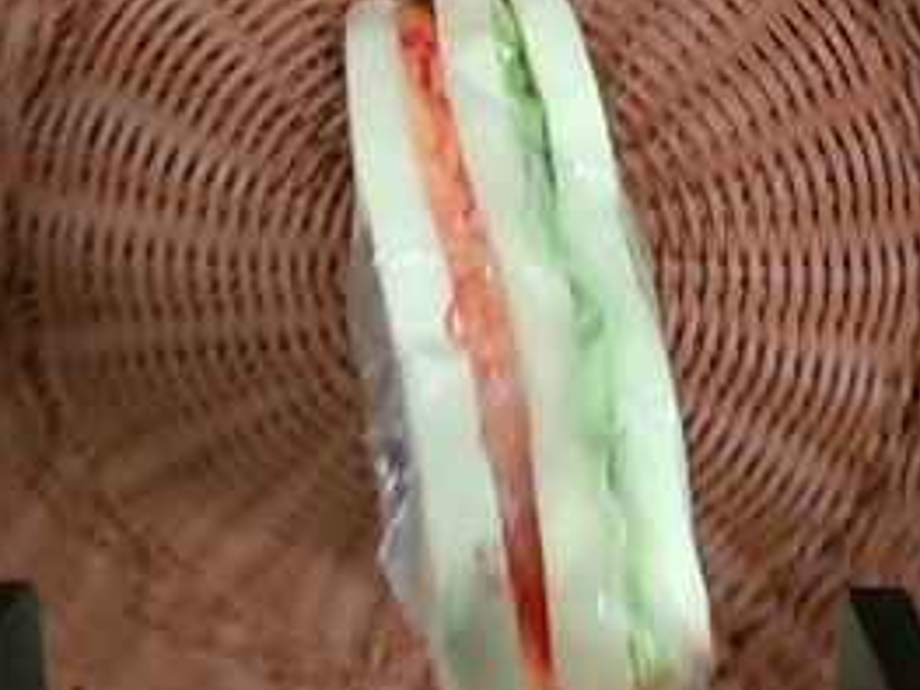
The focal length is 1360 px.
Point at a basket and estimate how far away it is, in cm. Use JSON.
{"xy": [57, 155], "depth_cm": 31.4}
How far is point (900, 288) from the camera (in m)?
0.32
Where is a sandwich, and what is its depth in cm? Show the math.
Location: (554, 583)
Edges: (395, 369), (658, 330)
Size in pixels = √((658 - 395)² + (369 - 330)²) = 266 px
Physical size ≈ 4.8 cm
Distance = focal length × physical size / size in pixels = 1360 × 4.8 / 266 = 24.5 cm
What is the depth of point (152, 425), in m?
0.32
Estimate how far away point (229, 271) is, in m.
0.32
